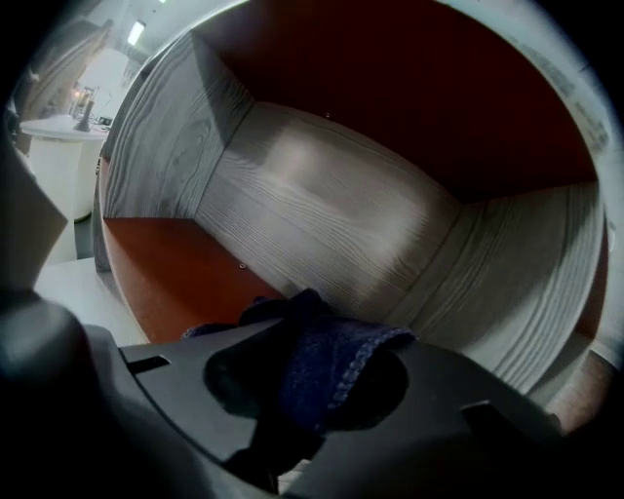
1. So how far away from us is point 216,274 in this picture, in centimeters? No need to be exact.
14 centimeters
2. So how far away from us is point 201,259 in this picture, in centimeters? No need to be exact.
14 centimeters
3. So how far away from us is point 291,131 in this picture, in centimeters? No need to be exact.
15 centimeters
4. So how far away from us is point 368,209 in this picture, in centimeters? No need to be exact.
14 centimeters
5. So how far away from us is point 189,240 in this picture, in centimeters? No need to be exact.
15 centimeters
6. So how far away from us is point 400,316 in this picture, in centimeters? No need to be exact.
13 centimeters
